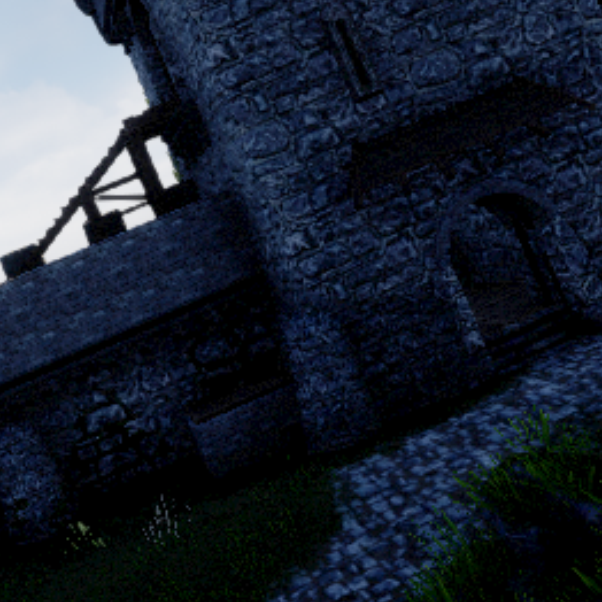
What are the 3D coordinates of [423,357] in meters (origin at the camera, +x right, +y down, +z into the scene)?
(2.73, 1.29, 18.80)

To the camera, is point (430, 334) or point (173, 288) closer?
point (430, 334)

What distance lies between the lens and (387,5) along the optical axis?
18.7 m

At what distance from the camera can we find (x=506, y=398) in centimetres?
1711

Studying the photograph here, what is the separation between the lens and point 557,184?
65.7 ft

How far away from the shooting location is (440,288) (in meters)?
19.2

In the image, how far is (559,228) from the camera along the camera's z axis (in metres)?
19.9

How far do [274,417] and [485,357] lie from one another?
5.29 m

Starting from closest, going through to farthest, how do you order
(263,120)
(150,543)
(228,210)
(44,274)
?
(150,543)
(263,120)
(44,274)
(228,210)

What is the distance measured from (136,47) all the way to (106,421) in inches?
501

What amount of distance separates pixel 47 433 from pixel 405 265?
10.6m

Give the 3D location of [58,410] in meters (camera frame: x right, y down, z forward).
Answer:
(-6.86, 3.08, 19.98)

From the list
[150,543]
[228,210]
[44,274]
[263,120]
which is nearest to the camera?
[150,543]

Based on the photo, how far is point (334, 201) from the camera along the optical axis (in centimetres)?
1839

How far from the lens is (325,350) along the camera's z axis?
1794 cm

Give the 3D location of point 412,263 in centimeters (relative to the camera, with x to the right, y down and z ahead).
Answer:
(253, -98, 1899)

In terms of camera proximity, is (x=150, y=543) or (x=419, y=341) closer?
(x=150, y=543)

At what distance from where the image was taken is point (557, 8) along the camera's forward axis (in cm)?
1995

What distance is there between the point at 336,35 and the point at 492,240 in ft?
33.9

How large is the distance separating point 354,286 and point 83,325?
734cm

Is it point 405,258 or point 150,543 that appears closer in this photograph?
point 150,543

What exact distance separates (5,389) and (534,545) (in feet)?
48.7

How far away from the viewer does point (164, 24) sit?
1956 cm
